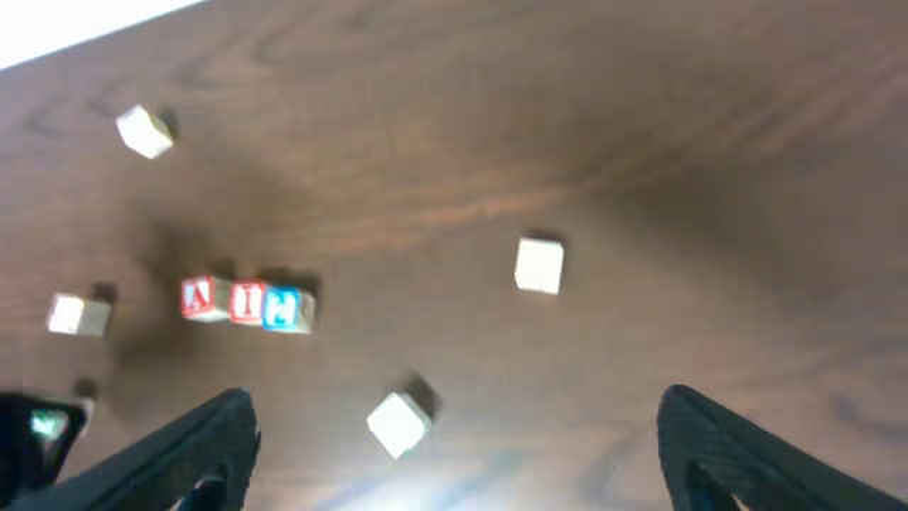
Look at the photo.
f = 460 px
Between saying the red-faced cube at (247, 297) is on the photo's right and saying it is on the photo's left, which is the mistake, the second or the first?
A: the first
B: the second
A
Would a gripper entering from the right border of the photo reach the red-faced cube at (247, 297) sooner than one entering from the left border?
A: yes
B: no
B
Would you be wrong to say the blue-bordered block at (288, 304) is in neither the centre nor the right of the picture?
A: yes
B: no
B
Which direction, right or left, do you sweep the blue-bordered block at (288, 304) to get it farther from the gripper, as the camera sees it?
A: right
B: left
B
